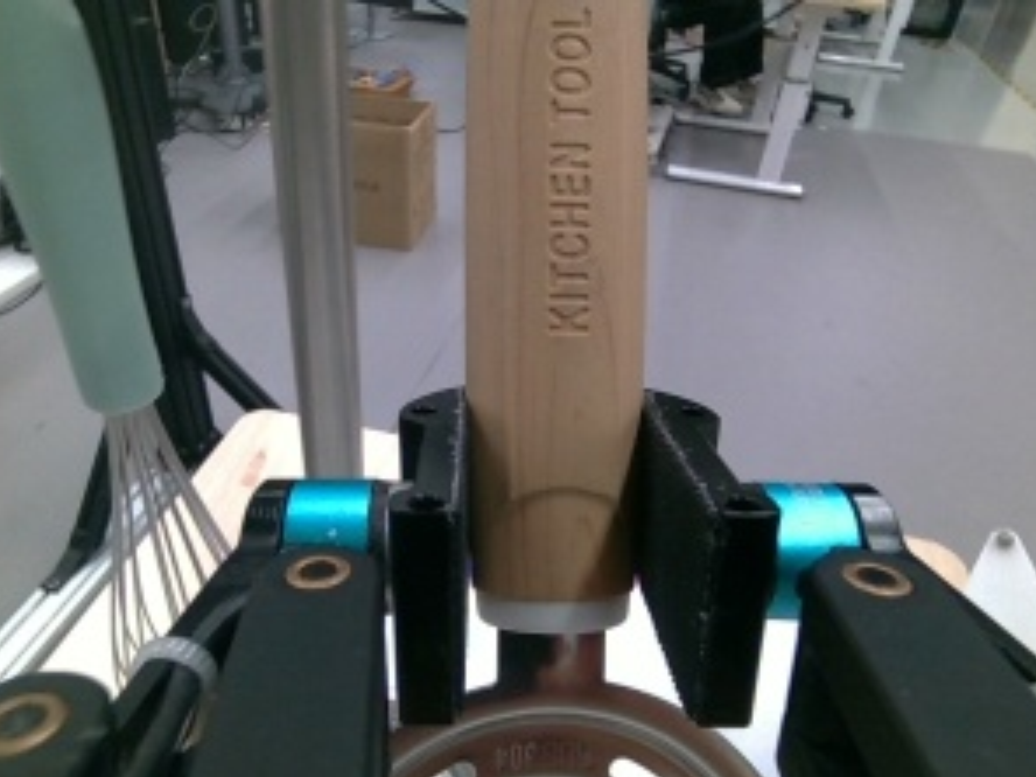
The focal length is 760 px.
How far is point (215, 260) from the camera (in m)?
2.27
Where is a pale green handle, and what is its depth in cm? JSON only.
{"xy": [29, 54], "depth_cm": 14.7}
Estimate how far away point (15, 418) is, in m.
1.62
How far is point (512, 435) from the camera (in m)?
0.09
